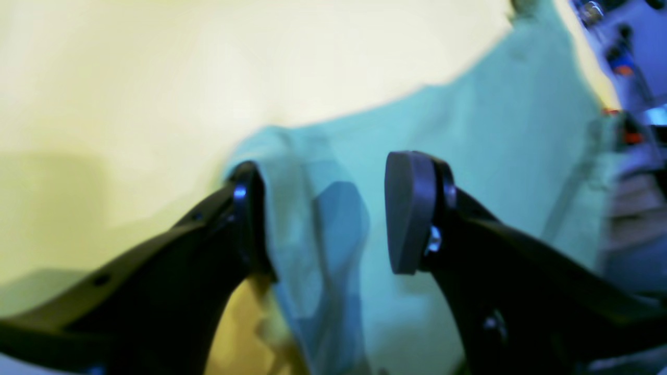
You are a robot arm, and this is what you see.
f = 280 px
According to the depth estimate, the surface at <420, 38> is 21.4 centimetres from the camera.
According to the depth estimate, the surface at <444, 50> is 22.6 centimetres from the camera.
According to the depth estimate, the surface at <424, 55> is 21.1 centimetres from the camera.
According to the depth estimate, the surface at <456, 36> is 24.3 centimetres from the camera.
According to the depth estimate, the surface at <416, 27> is 21.5 centimetres from the camera.
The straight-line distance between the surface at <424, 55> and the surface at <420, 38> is 1.5 centimetres.
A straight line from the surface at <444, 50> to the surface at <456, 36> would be 3.1 centimetres long.
